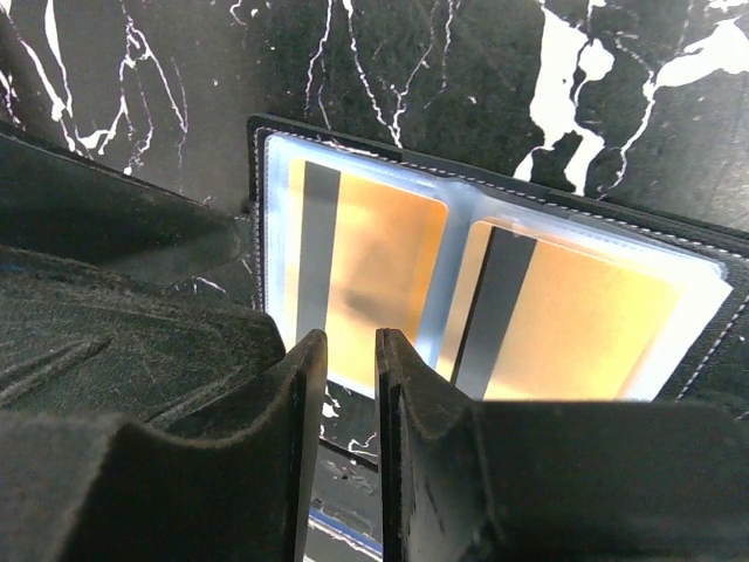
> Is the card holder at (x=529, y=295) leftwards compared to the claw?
No.
